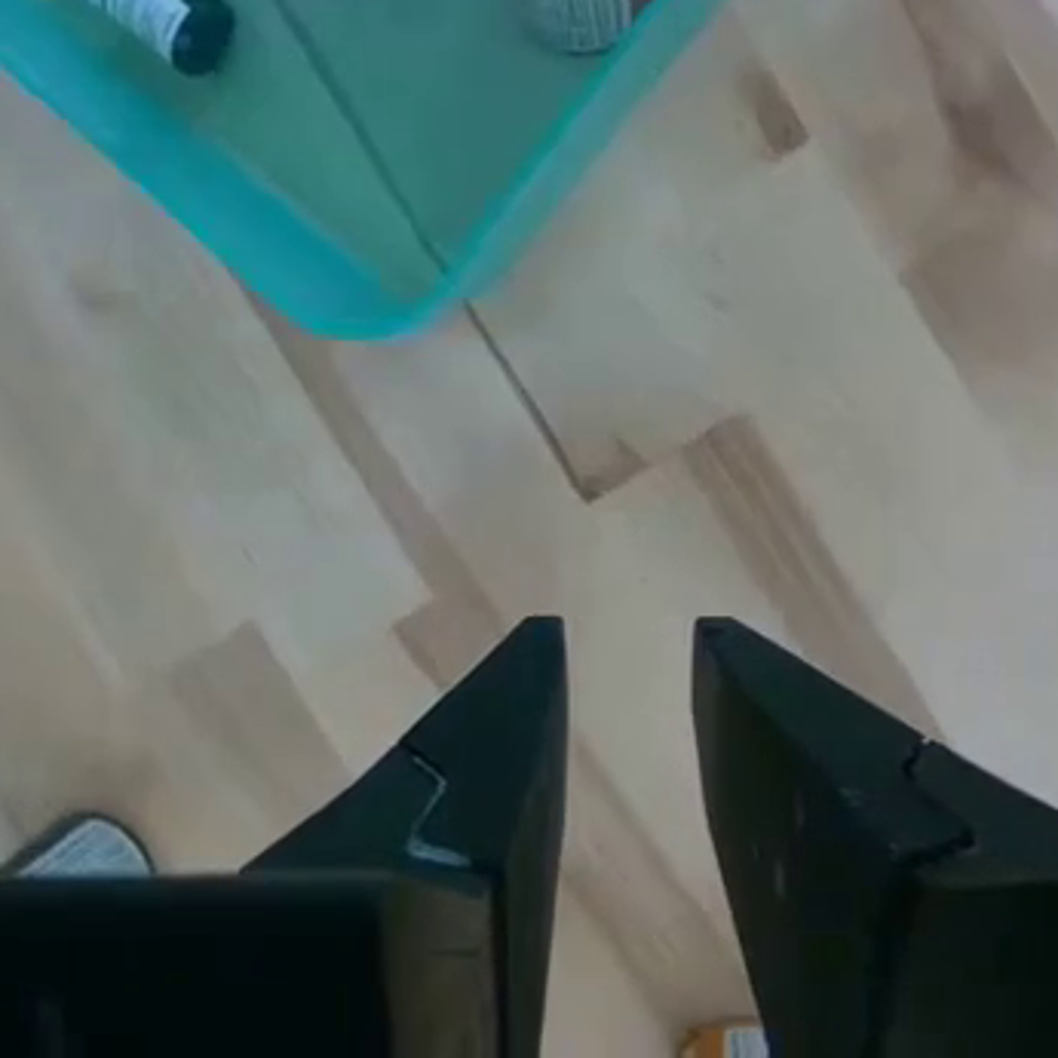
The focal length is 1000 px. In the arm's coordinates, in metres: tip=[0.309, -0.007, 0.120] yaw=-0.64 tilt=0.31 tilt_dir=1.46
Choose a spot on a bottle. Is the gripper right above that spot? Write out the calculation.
Bottle: at (167, 26)
Going straight down, the gripper lands at: (689, 533)
Offset right in the picture ≈ -0.115 m
Offset up in the picture ≈ 0.114 m
Picture right, in the arm's axes = (cos(yaw), sin(yaw)) = (cos(-0.64), sin(-0.64)) = (0.802, -0.597)
Picture up, in the arm's axes = (-sin(yaw), cos(yaw)) = (0.597, 0.802)
Move = offset right × picture right + offset up × picture up = -0.115 × (0.802, -0.597) + 0.114 × (0.597, 0.802) = (-0.024, 0.160) m
New position = tip + move = (0.309, -0.007) + (-0.024, 0.160) = (0.285, 0.153) m
Length of the move = √((-0.024)² + 0.160²) = 0.162 m
Lined up (within 0.02 m)? 0.162 ≥ 0.02, so no
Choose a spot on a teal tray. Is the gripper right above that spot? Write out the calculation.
Teal tray: at (369, 157)
Going straight down, the gripper lands at: (689, 533)
Offset right in the picture ≈ -0.075 m
Offset up in the picture ≈ 0.089 m
Picture right, in the arm's axes = (cos(yaw), sin(yaw)) = (cos(-0.64), sin(-0.64)) = (0.802, -0.597)
Picture up, in the arm's axes = (-sin(yaw), cos(yaw)) = (0.597, 0.802)
Move = offset right × picture right + offset up × picture up = -0.075 × (0.802, -0.597) + 0.089 × (0.597, 0.802) = (-0.007, 0.116) m
New position = tip + move = (0.309, -0.007) + (-0.007, 0.116) = (0.302, 0.109) m
Length of the move = √((-0.007)² + 0.116²) = 0.116 m
Lined up (within 0.02 m)? 0.116 ≥ 0.02, so no
